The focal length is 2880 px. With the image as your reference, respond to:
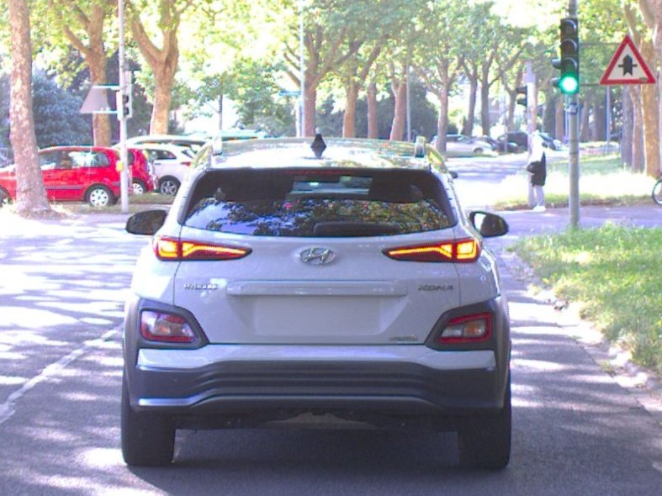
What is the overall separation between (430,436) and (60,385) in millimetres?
5497

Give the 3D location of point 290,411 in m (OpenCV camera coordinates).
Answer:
(-0.18, 0.72, 12.78)

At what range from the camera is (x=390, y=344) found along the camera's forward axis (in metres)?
12.8

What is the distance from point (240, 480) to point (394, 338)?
110cm

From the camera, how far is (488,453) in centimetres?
1310

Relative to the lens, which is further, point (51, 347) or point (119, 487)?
point (51, 347)

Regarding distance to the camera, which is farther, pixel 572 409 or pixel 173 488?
pixel 572 409

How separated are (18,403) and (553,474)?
15.3ft

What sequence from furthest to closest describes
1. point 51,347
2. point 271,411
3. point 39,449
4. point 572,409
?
point 51,347
point 572,409
point 39,449
point 271,411

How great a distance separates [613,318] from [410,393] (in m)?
11.2

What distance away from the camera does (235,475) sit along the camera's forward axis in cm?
1345

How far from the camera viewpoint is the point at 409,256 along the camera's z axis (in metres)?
12.9

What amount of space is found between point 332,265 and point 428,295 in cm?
45

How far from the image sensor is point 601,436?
15.1 m

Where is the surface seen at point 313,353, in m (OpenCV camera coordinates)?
(-0.08, 0.46, 12.79)

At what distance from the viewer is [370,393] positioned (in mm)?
12726

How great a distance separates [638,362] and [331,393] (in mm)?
7001

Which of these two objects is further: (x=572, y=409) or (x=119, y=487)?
(x=572, y=409)

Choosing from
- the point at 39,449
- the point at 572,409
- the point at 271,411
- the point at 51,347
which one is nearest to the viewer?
the point at 271,411

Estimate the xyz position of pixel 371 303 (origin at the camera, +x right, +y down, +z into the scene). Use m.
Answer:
(0.18, 0.25, 12.79)

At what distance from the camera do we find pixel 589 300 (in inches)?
1054

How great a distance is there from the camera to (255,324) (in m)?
12.8

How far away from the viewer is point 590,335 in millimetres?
23094
